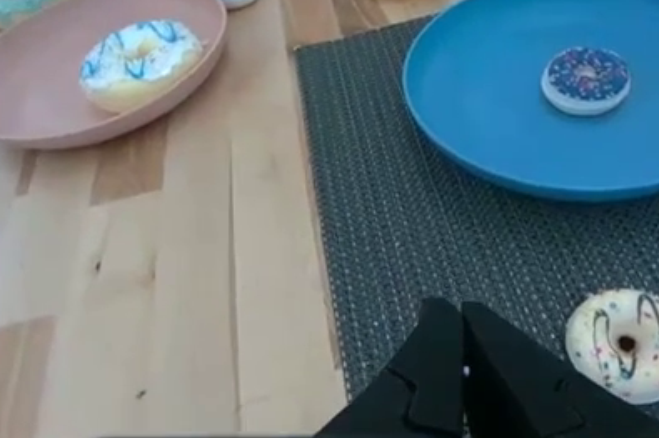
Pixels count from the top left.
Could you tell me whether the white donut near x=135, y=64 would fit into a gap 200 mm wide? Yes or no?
yes
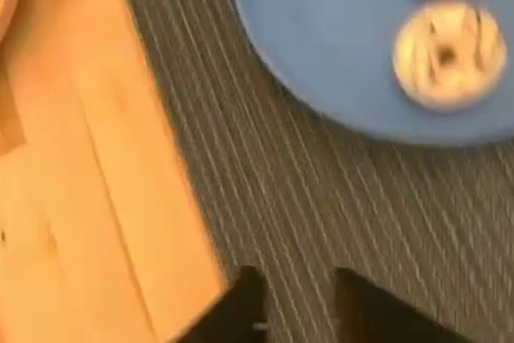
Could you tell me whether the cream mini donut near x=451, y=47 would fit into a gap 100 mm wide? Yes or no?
yes
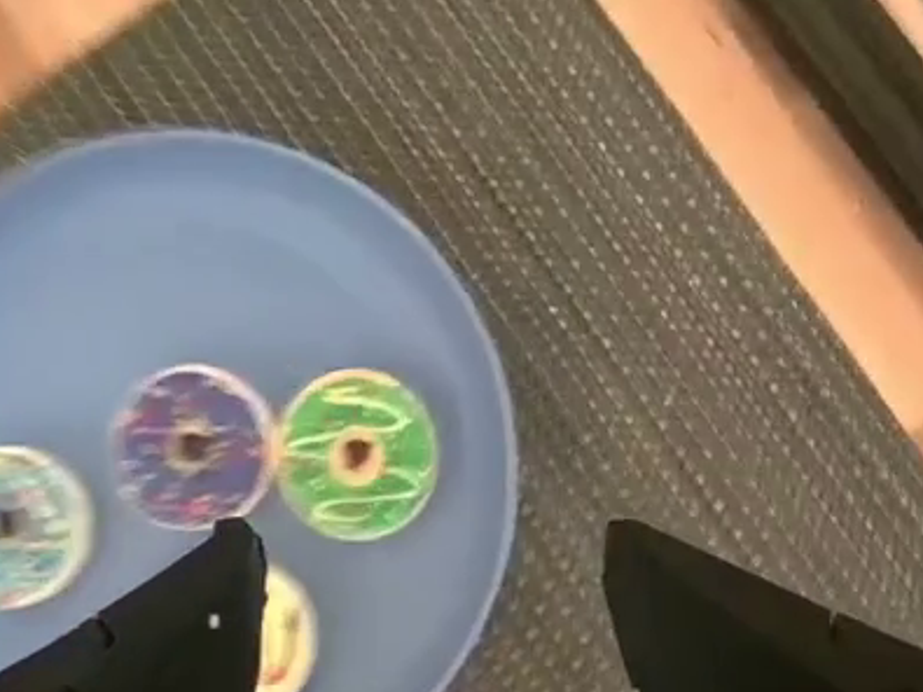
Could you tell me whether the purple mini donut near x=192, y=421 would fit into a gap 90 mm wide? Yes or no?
yes
